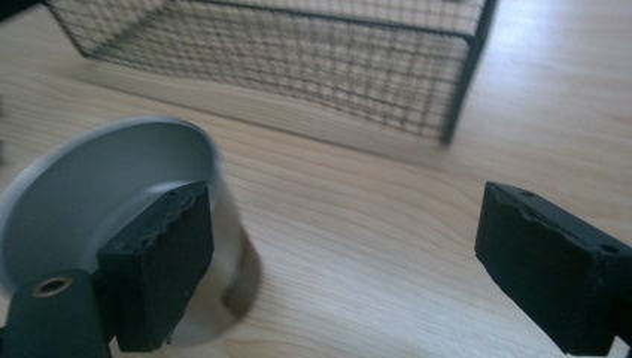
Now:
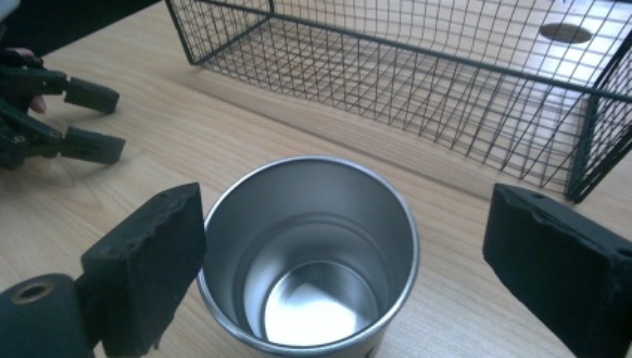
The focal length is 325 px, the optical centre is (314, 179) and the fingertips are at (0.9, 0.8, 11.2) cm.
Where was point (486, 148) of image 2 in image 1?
[372, 105]
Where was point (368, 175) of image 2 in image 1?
[190, 128]
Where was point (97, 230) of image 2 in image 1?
out of view
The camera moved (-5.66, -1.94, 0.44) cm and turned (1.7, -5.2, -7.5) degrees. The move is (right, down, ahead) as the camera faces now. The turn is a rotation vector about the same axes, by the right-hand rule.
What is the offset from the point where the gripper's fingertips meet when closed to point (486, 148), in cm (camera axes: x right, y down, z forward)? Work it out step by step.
In image 1: (372, 105)
Lens distortion: small
Corrected for the turn = (372, 105) rotated by (-1.7, 5.2, 7.5) degrees = (411, 124)
Disparity in x = 411 - 486 = -75 px
Pixels from centre = 411 - 314 = 97 px
Depth = (focal length × move right - pixels from centre × move ahead) / disparity = (325 × (-5.66) - 97 × 0.44) / (-75) = (-1839.5 - 42.68) / (-75) = -1882.18 / (-75) = 25.1 cm
Right of the camera = (x - centre x) × depth / focal length = (486 - 314) × 25.1 / 325 = 13.3 cm
Down from the camera = (y - centre y) × depth / focal length = (148 - 179) × 25.1 / 325 = -2.4 cm
From the fingertips = (right, down, depth) - fingertips = (13.3, -2.4, 25.1) - (0.9, 0.8, 11.2) = (12.4, -3.2, 13.9) cm
Between the fingers? no
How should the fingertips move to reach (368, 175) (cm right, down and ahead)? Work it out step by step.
In image 1: (190, 128)
Lens distortion: small
Corrected for the turn = (190, 128) rotated by (-1.7, 5.2, 7.5) degrees = (230, 126)
Disparity in x = 230 - 368 = -138 px
Pixels from centre = 230 - 314 = -84 px
Depth = (focal length × move right - pixels from centre × move ahead) / disparity = (325 × (-5.66) - (-84) × 0.44) / (-138) = (-1839.5 - (-36.96)) / (-138) = -1802.54 / (-138) = 13.1 cm
Right of the camera = (x - centre x) × depth / focal length = (368 - 314) × 13.1 / 325 = 2.2 cm
Down from the camera = (y - centre y) × depth / focal length = (175 - 179) × 13.1 / 325 = -0.2 cm
From the fingertips = (right, down, depth) - fingertips = (2.2, -0.2, 13.1) - (0.9, 0.8, 11.2) = (1.3, -1.0, 1.9) cm
Between the fingers? no
